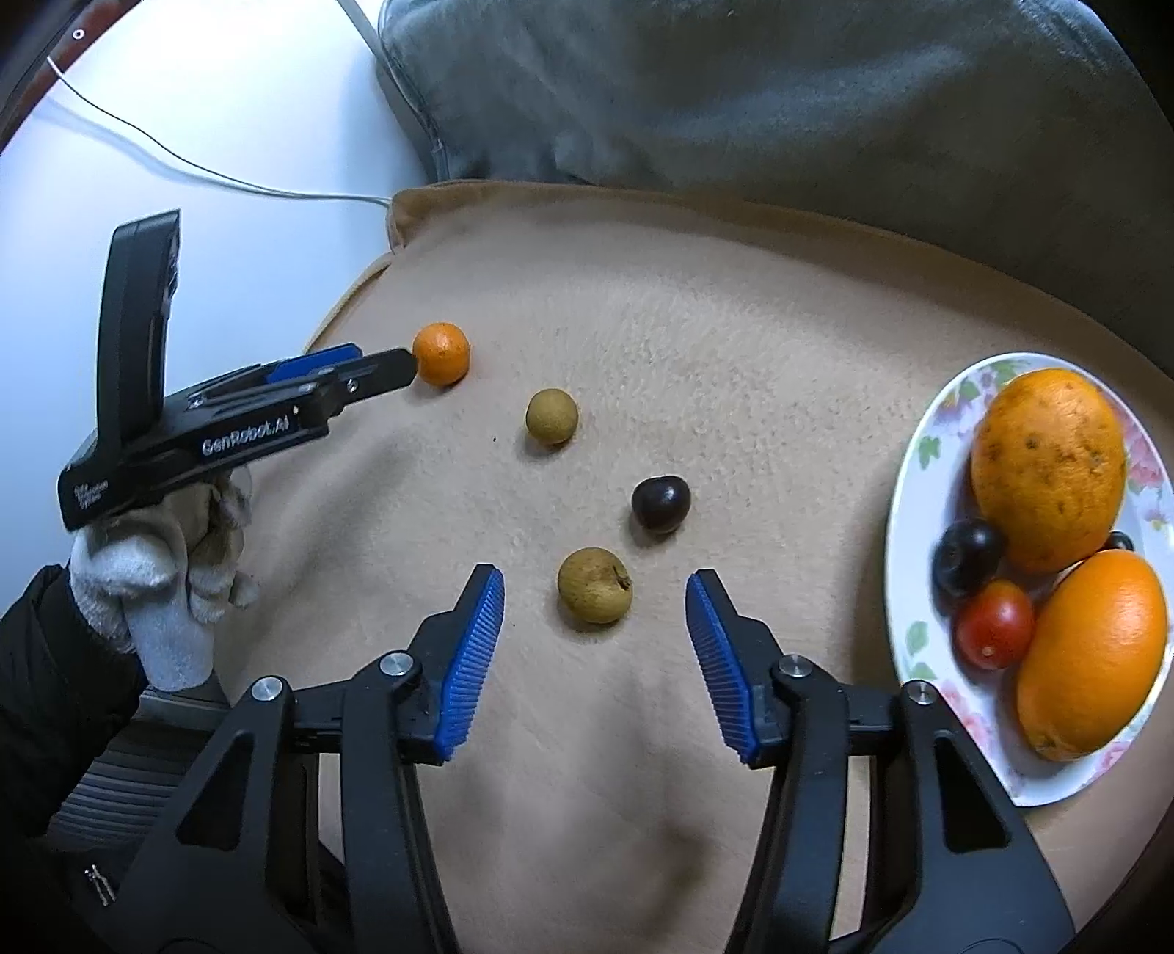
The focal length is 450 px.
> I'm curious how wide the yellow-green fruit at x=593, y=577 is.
2.7 cm.
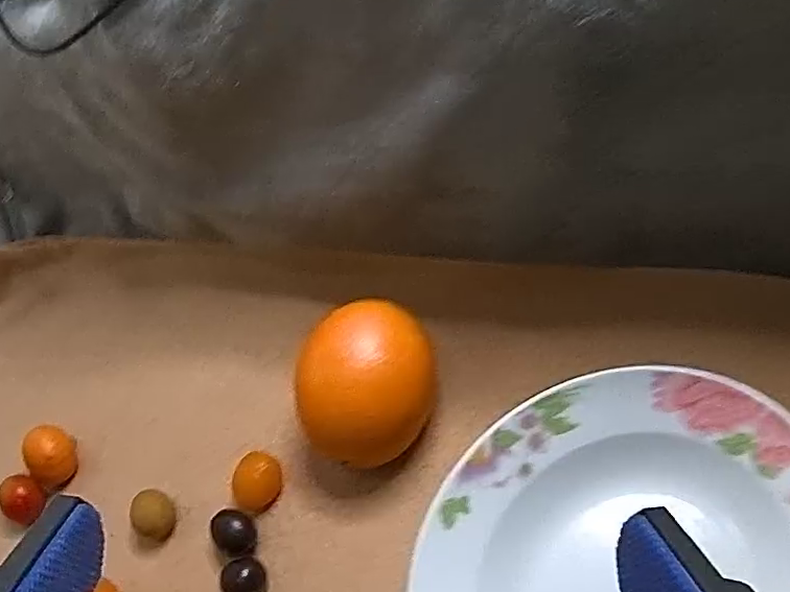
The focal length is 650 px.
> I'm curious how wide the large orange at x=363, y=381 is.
6.2 cm.
